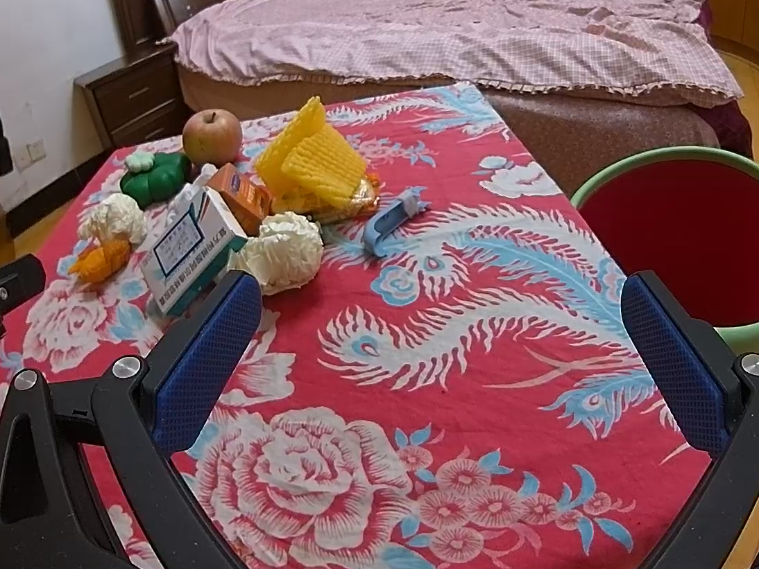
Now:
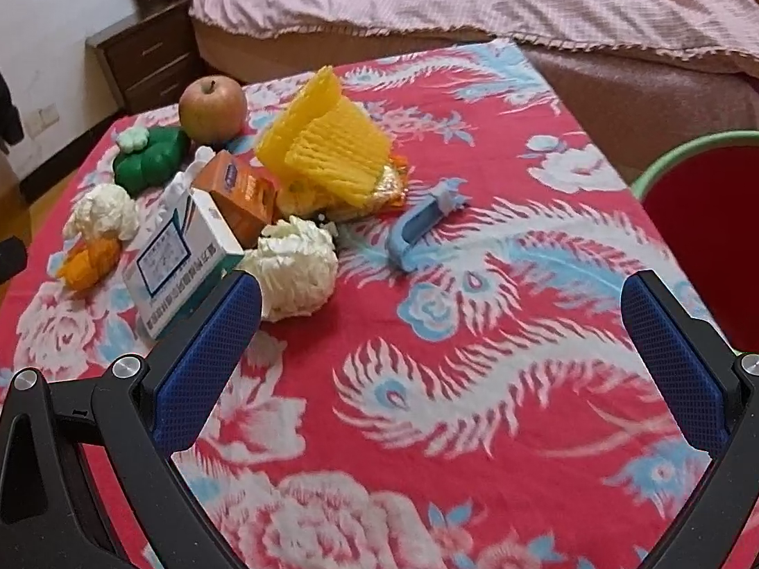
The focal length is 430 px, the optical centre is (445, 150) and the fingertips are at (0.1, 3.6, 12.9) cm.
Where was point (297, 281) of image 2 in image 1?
[291, 256]
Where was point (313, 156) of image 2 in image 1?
[304, 166]
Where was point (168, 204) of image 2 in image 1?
[178, 208]
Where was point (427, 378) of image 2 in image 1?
[394, 332]
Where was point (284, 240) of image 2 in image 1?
[282, 223]
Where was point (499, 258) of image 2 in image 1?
[453, 246]
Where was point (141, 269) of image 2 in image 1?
[158, 255]
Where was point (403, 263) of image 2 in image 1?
[375, 250]
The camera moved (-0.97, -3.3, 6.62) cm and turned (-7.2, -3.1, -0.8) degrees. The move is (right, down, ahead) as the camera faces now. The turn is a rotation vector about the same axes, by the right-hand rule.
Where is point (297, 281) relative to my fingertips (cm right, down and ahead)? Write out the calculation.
Match in image 1: (291, 256)
Lens distortion: significant, but it mostly cancels in the depth
Corrected for the turn = (291, 256) rotated by (7.2, 3.1, 0.8) degrees = (319, 197)
Parallax in y = 197 - 281 = -84 px
Pixels from centre = 197 - 150 = 47 px
Depth = (focal length * move down - pixels from centre * move ahead) / parallax = (430 * (-3.3) - 47 * 6.62) / (-84) = (-1419 - 311.14) / (-84) = -1730.14 / (-84) = 20.6 cm
Right of the camera: about -7.7 cm
Down from the camera: about 6.8 cm
Offset = (right, down, depth) - fingertips = (-7.7, 6.8, 20.6) - (0.1, 3.6, 12.9) = (-7.8, 3.2, 7.7) cm
Between the fingers? no
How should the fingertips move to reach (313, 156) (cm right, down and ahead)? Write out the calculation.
Match in image 1: (304, 166)
Lens distortion: small
Corrected for the turn = (304, 166) rotated by (7.2, 3.1, 0.8) degrees = (329, 110)
Parallax in y = 110 - 156 = -46 px
Pixels from centre = 110 - 150 = -40 px
Depth = (focal length * move down - pixels from centre * move ahead) / parallax = (430 * (-3.3) - (-40) * 6.62) / (-46) = (-1419 - (-264.8)) / (-46) = -1154.2 / (-46) = 25.1 cm
Right of the camera: about -8.0 cm
Down from the camera: about 0.4 cm
Offset = (right, down, depth) - fingertips = (-8.0, 0.4, 25.1) - (0.1, 3.6, 12.9) = (-8.1, -3.2, 12.2) cm
Between the fingers? no
